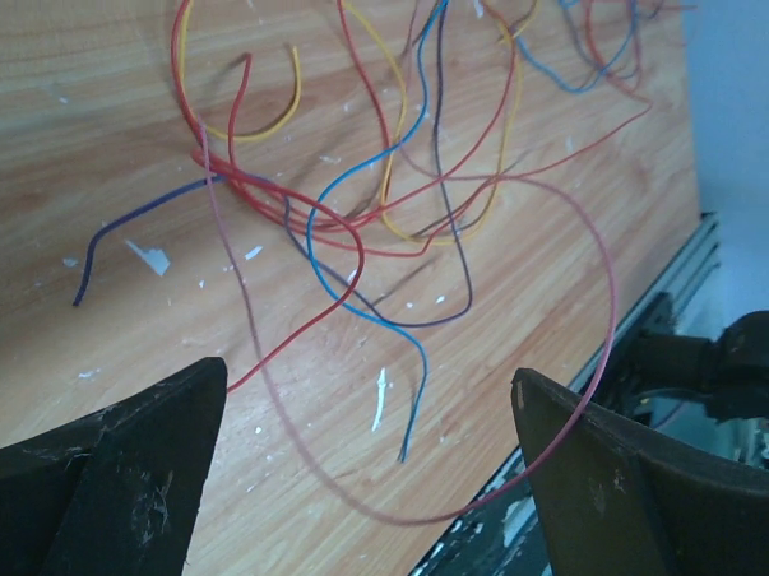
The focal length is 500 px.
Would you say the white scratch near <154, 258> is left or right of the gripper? left
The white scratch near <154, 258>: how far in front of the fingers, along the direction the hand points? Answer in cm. 5.2 cm
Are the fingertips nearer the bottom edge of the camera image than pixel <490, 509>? no
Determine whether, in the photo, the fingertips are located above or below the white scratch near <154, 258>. below
